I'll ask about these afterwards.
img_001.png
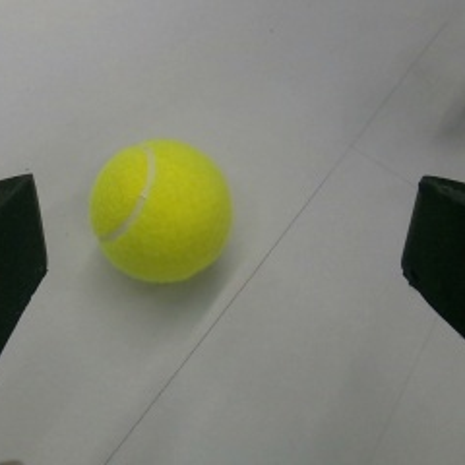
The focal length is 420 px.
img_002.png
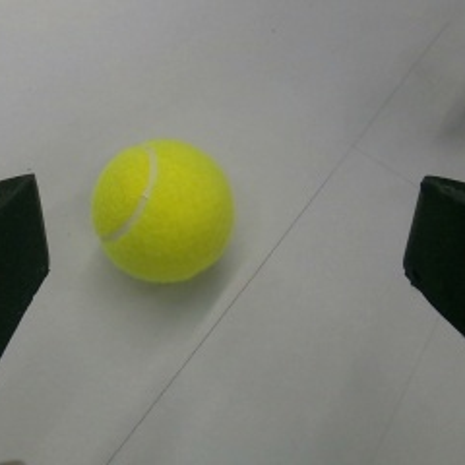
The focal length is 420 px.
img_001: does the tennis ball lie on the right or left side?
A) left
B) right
A
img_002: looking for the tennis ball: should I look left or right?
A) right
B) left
B
